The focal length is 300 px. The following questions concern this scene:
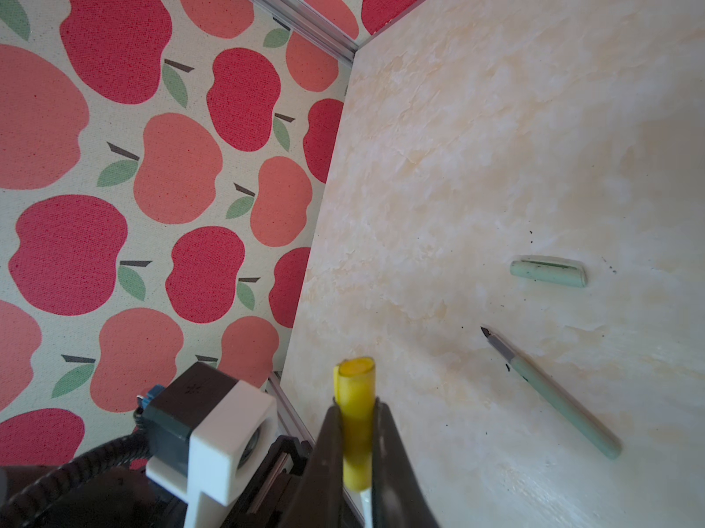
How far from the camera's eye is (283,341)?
2.366 feet

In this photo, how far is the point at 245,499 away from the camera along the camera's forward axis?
0.168m

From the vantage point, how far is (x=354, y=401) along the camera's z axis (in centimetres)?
8.7

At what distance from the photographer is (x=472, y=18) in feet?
1.220

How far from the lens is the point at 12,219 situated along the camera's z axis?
1.456ft

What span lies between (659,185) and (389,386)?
0.324 m

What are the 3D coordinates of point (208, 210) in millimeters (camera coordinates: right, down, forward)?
(-284, -100, 583)

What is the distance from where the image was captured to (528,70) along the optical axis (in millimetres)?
298

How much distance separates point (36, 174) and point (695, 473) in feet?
2.539

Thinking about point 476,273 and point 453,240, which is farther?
point 453,240

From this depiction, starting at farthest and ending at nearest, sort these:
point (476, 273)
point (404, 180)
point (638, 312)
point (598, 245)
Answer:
point (404, 180) > point (476, 273) > point (598, 245) > point (638, 312)

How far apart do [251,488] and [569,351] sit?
24.5cm

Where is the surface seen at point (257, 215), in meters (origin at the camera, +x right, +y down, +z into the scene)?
(-0.204, -0.099, 0.637)

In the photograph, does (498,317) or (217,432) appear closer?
(217,432)

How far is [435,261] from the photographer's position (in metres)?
0.361

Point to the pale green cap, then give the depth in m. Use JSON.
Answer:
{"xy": [547, 273], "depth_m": 0.248}

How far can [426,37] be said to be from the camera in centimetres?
44.3

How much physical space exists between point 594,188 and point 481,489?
0.267 meters
